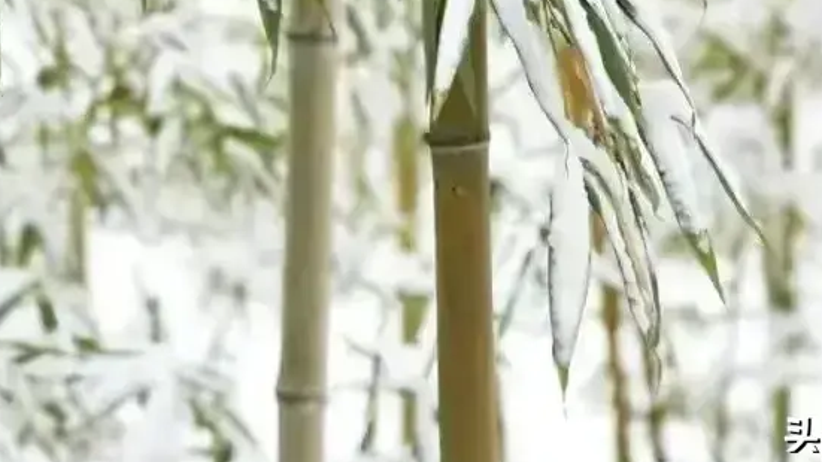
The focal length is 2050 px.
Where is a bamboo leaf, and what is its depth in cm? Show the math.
Location: (567, 263)
Edge pixels: (564, 397), (570, 152)
Span in the image = √((570 - 564)² + (397 - 152)²) = 245 px
Real span ≈ 12.1 cm
Distance from the camera = focal length × real span / span in the image = 2050 × 12.1 / 245 = 101.2 cm
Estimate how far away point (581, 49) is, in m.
1.006
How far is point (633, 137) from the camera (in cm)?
104.2
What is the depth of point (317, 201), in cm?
136.8
